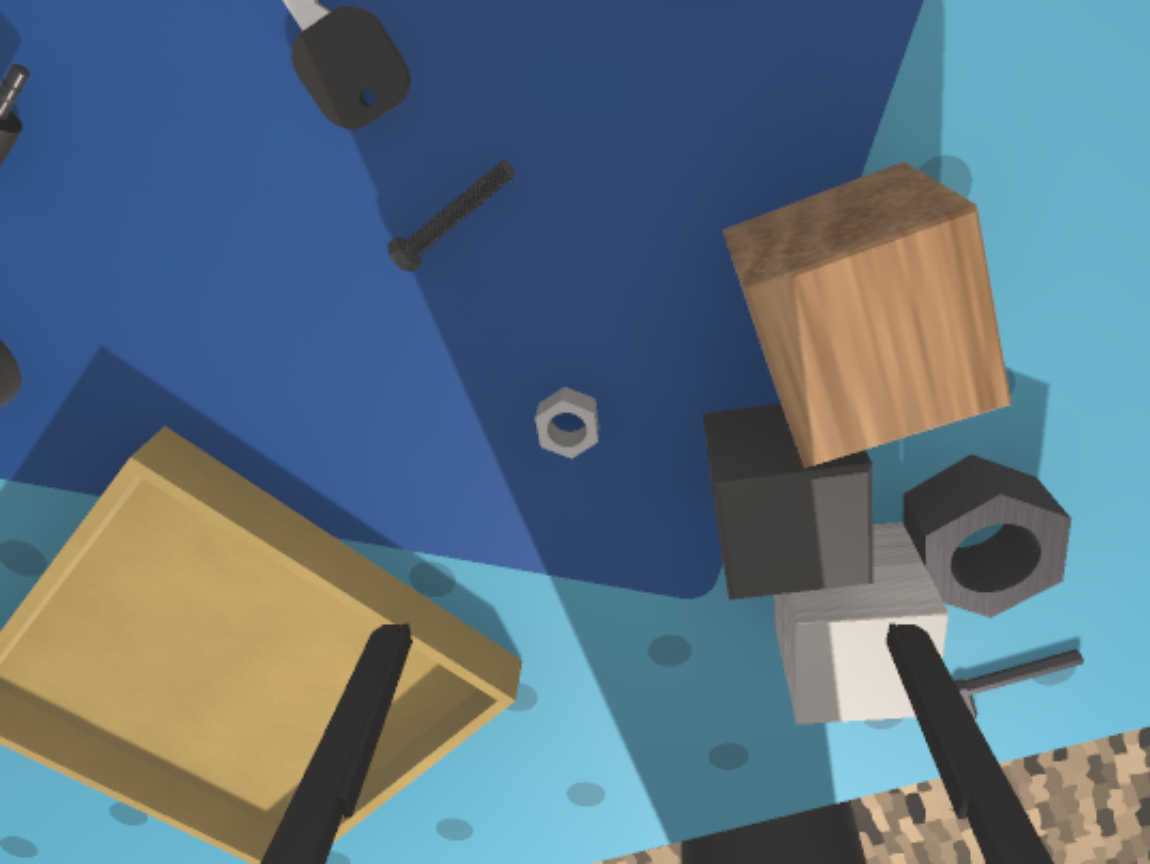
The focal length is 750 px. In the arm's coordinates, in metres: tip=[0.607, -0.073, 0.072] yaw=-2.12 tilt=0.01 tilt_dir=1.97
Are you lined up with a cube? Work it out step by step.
Cube: at (785, 507)
Going straight down, the gripper lands at: (643, 368)
Gap right in the picture ≈ 0.034 m
Gap up in the picture ≈ -0.019 m
Picture right, in the arm's axes = (cos(yaw), sin(yaw)) = (cos(-2.12), sin(-2.12)) = (-0.522, -0.853)
Picture up, in the arm's axes = (-sin(yaw), cos(yaw)) = (0.853, -0.522)
Move = gap right × picture right + gap up × picture up = 0.034 × (-0.522, -0.853) + (-0.019) × (0.853, -0.522) = (-0.034, -0.019) m
New position = tip + move = (0.607, -0.073) + (-0.034, -0.019) = (0.573, -0.092) m
Length of the move = √((-0.034)² + (-0.019)²) = 0.039 m
Lined up (within 0.02 m)? 0.039 ≥ 0.02, so no
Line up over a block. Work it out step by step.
Block: at (873, 311)
Going straight down, the gripper lands at: (643, 368)
Gap right in the picture ≈ 0.045 m
Gap up in the picture ≈ 0.034 m
Picture right, in the arm's axes = (cos(yaw), sin(yaw)) = (cos(-2.12), sin(-2.12)) = (-0.522, -0.853)
Picture up, in the arm's axes = (-sin(yaw), cos(yaw)) = (0.853, -0.522)
Move = gap right × picture right + gap up × picture up = 0.045 × (-0.522, -0.853) + 0.034 × (0.853, -0.522) = (0.006, -0.056) m
New position = tip + move = (0.607, -0.073) + (0.006, -0.056) = (0.613, -0.129) m
Length of the move = √(0.006² + (-0.056)²) = 0.056 m
Lined up already (within 0.02 m)? 0.056 ≥ 0.02, so no
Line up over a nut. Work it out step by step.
Nut: at (561, 437)
Going straight down, the gripper lands at: (643, 368)
Gap right in the picture ≈ -0.023 m
Gap up in the picture ≈ -0.020 m
Picture right, in the arm's axes = (cos(yaw), sin(yaw)) = (cos(-2.12), sin(-2.12)) = (-0.522, -0.853)
Picture up, in the arm's axes = (-sin(yaw), cos(yaw)) = (0.853, -0.522)
Move = gap right × picture right + gap up × picture up = -0.023 × (-0.522, -0.853) + (-0.020) × (0.853, -0.522) = (-0.005, 0.030) m
New position = tip + move = (0.607, -0.073) + (-0.005, 0.030) = (0.602, -0.043) m
Length of the move = √((-0.005)² + 0.030²) = 0.030 m
Lined up already (within 0.02 m)? 0.030 ≥ 0.02, so no
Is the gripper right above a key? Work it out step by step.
Key: at (334, 41)
Going straight down, the gripper lands at: (643, 368)
Gap right in the picture ≈ -0.068 m
Gap up in the picture ≈ 0.081 m
Picture right, in the arm's axes = (cos(yaw), sin(yaw)) = (cos(-2.12), sin(-2.12)) = (-0.522, -0.853)
Picture up, in the arm's axes = (-sin(yaw), cos(yaw)) = (0.853, -0.522)
Move = gap right × picture right + gap up × picture up = -0.068 × (-0.522, -0.853) + 0.081 × (0.853, -0.522) = (0.105, 0.016) m
New position = tip + move = (0.607, -0.073) + (0.105, 0.016) = (0.712, -0.057) m
Length of the move = √(0.105² + 0.016²) = 0.106 m
Lined up (within 0.02 m)? 0.106 ≥ 0.02, so no
